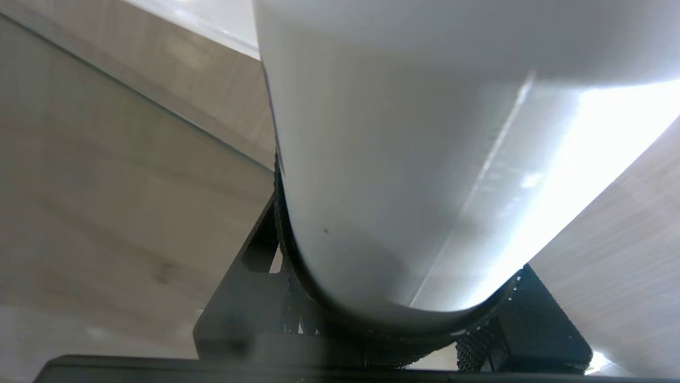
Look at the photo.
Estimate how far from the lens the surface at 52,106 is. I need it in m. roughly 0.329 meters
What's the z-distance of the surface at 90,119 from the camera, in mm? roughly 337 millimeters
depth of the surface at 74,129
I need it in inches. roughly 13.4 inches
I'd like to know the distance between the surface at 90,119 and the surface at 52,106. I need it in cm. roughly 3.3 centimeters
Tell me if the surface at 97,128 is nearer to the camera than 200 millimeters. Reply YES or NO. NO
